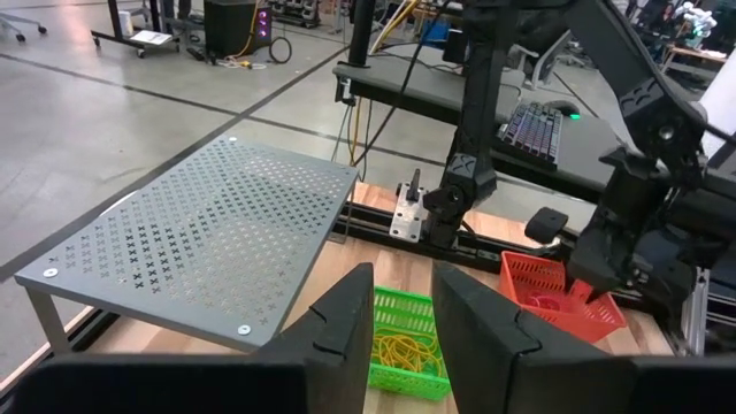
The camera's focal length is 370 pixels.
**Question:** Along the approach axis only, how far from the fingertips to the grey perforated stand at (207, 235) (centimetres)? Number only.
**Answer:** 24.4

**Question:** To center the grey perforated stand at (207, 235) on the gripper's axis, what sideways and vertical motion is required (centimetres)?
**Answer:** 17.5 to the left, 9.4 down

